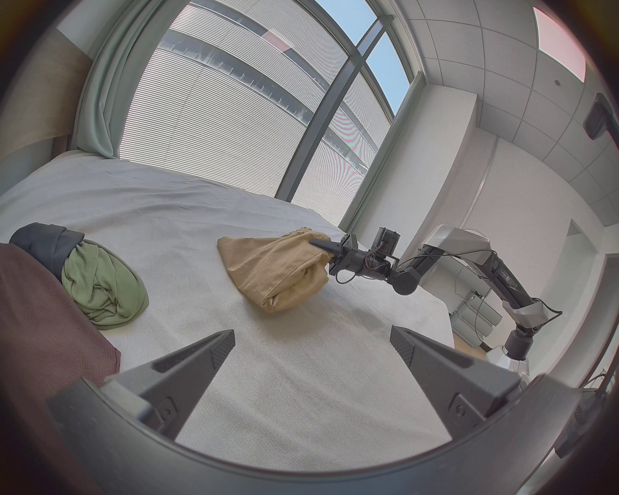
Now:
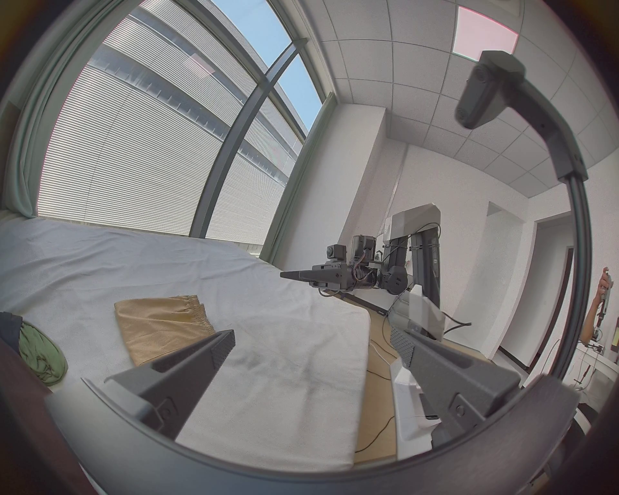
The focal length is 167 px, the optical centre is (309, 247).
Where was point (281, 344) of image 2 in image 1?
[389, 312]
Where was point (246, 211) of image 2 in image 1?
[331, 183]
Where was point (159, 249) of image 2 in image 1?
[254, 203]
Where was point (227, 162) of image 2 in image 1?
[321, 131]
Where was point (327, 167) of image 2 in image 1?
[416, 150]
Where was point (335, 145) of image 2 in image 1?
[425, 128]
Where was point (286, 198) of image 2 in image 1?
[371, 176]
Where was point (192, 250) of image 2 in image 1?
[284, 210]
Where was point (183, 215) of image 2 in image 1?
[272, 178]
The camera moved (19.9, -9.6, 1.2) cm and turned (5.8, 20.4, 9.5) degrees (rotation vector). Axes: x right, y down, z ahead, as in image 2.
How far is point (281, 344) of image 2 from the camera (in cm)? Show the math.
In image 1: (389, 312)
Lens distortion: too large to triangulate
Depth: about 49.7 cm
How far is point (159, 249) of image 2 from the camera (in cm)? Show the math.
In image 1: (254, 203)
Lens distortion: too large to triangulate
Depth: about 73.1 cm
